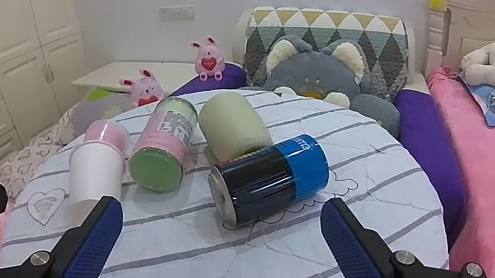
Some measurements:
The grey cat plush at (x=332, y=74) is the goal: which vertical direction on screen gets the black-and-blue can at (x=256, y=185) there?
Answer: Up
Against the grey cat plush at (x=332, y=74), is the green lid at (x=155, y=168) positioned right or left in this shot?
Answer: Left
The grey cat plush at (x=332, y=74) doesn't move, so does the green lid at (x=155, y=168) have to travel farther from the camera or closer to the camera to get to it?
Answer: Farther
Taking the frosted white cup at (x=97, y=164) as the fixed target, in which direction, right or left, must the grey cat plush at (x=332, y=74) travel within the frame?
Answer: Left
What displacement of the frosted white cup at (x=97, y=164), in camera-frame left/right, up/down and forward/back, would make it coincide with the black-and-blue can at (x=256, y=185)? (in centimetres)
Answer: 16 centimetres to the right, 1 centimetre down and 3 centimetres back
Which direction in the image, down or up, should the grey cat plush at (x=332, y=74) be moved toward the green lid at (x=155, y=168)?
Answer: Down
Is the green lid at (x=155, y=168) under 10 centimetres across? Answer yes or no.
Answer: Yes
